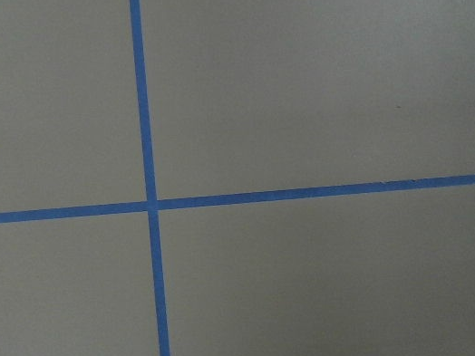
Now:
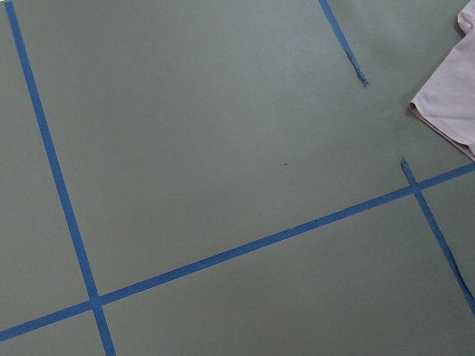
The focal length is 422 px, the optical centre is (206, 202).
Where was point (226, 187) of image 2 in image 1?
[322, 116]
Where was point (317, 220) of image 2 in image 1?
[414, 181]
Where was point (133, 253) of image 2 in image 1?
[203, 164]
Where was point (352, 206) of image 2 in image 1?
[459, 176]
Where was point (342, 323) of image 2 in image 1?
[405, 297]
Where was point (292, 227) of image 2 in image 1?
[383, 181]
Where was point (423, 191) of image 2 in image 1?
out of view
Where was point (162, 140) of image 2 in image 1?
[265, 44]
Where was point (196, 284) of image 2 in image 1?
[261, 215]
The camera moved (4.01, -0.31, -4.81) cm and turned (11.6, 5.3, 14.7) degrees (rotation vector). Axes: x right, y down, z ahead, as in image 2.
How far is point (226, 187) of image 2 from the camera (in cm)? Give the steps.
Match in image 1: (322, 116)
Lens distortion: small
Without the rotation = (322, 116) rotated by (-11.6, -5.3, -14.7) degrees = (265, 182)
Disparity in x = 265 - 226 = 39 px
Pixels from centre = 265 - 206 = 59 px
Depth = (focal length × move right - pixels from centre × move ahead) / disparity = (422 × 4.01 - 59 × (-4.81)) / 39 = (1692.22 - (-283.79)) / 39 = 1976.01 / 39 = 50.7 cm
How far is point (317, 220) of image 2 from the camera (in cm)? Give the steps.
Match in image 1: (414, 181)
Lens distortion: small
Without the rotation = (414, 181) rotated by (-11.6, -5.3, -14.7) degrees = (367, 220)
Disparity in x = 367 - 317 = 50 px
Pixels from centre = 367 - 206 = 161 px
Depth = (focal length × move right - pixels from centre × move ahead) / disparity = (422 × 4.01 - 161 × (-4.81)) / 50 = (1692.22 - (-774.41)) / 50 = 2466.63 / 50 = 49.3 cm
